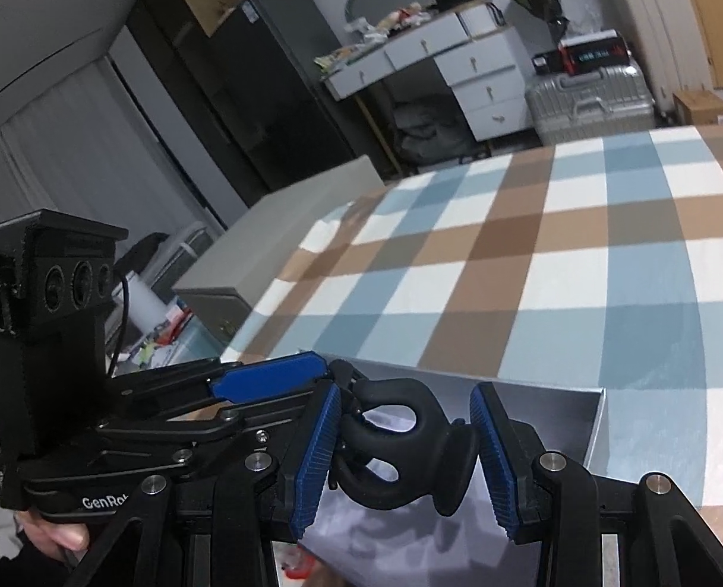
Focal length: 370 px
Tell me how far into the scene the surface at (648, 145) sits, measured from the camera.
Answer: I'd say 0.286 metres.
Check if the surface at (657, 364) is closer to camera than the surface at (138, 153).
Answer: yes
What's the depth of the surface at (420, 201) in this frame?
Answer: 0.472 metres.
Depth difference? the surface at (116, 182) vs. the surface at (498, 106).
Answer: Around 1.266 metres deeper.
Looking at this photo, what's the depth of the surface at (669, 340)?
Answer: Its depth is about 0.150 metres.
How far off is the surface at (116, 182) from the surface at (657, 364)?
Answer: I get 3.617 metres.
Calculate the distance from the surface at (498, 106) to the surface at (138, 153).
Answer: I get 2.994 metres.
